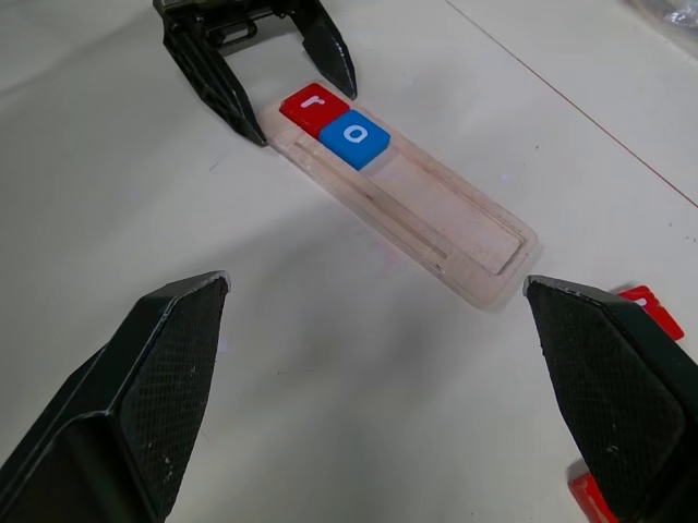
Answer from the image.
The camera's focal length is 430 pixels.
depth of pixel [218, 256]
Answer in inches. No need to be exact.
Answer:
Approximately 8 in.
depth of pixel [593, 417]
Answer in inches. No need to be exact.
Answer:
Approximately 3 in.
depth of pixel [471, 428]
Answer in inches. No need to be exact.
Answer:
Approximately 7 in.
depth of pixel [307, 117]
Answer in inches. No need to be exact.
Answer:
Approximately 10 in.
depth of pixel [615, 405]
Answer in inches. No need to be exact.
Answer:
Approximately 3 in.
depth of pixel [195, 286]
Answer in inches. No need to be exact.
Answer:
Approximately 3 in.
